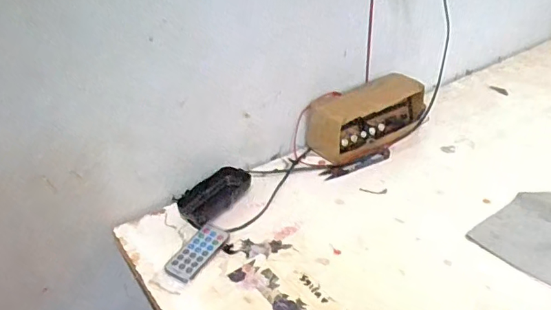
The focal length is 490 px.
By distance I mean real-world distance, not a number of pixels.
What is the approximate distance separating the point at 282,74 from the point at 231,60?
0.293 ft

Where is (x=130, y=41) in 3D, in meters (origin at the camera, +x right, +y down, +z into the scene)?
(-0.157, -0.123, 0.529)

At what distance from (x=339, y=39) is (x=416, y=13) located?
160mm

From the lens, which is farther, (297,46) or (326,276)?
(297,46)

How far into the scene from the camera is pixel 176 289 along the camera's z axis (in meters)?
0.539

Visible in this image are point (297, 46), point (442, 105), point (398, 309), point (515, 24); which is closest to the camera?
point (398, 309)

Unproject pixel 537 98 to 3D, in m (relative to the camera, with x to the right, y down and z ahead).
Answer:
(0.447, -0.097, 0.850)

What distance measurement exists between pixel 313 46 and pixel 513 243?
36.0cm

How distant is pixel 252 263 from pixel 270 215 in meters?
0.083

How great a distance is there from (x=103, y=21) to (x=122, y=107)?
0.352 feet

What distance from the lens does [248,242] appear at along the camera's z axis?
1.942 feet

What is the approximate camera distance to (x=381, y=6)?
738 mm

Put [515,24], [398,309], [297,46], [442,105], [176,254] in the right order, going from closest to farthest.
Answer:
[398,309], [176,254], [297,46], [442,105], [515,24]

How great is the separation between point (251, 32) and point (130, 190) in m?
0.254

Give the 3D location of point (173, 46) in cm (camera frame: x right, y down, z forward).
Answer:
(-11.8, -12.6, 56.8)

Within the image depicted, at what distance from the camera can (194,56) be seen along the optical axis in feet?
1.947

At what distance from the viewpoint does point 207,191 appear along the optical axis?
656 mm

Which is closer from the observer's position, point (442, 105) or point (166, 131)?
point (166, 131)

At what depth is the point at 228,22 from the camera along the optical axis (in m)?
0.605

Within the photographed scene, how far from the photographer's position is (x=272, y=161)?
0.728m

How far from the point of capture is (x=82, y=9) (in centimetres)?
47.3

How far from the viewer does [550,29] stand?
3.381ft

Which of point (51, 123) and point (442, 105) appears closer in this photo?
point (51, 123)
